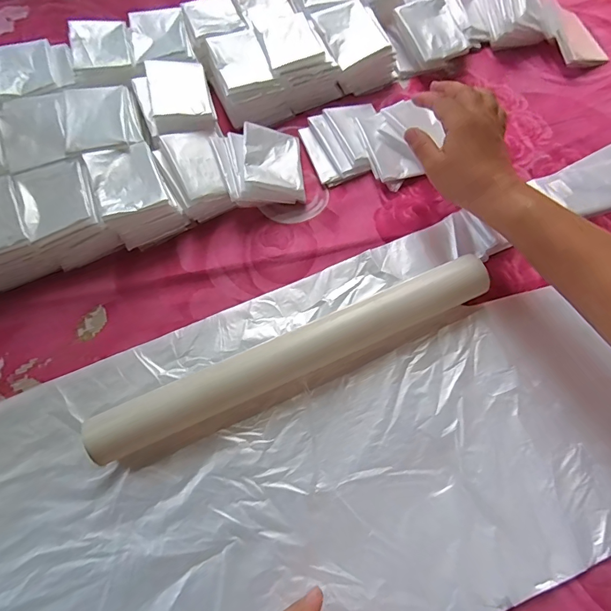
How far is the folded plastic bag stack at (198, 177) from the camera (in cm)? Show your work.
Edges: (176, 133), (206, 220)
True span ~ 9.7 cm
Span in pixels = sqrt((206 - 176)**2 + (220 - 133)**2) = 92 px
Focal length ~ 410 px
Distance from the camera = focal length * true span / span in pixels = 410 * 9.7 / 92 = 43.2 cm
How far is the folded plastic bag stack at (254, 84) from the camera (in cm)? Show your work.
Edges: (223, 34), (270, 126)
True span ~ 12.0 cm
Span in pixels = sqrt((270 - 223)**2 + (126 - 34)**2) = 103 px
Distance from the camera = focal length * true span / span in pixels = 410 * 12.0 / 103 = 47.8 cm
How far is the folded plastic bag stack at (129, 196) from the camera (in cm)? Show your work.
Edges: (104, 150), (156, 242)
True span ~ 10.9 cm
Span in pixels = sqrt((156 - 104)**2 + (242 - 150)**2) = 106 px
Distance from the camera = focal length * true span / span in pixels = 410 * 10.9 / 106 = 42.2 cm
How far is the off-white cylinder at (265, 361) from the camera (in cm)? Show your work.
Edges: (87, 452), (489, 278)
True span ~ 37.4 cm
Span in pixels = sqrt((489 - 87)**2 + (452 - 278)**2) = 438 px
Distance from the camera = focal length * true span / span in pixels = 410 * 37.4 / 438 = 35.0 cm
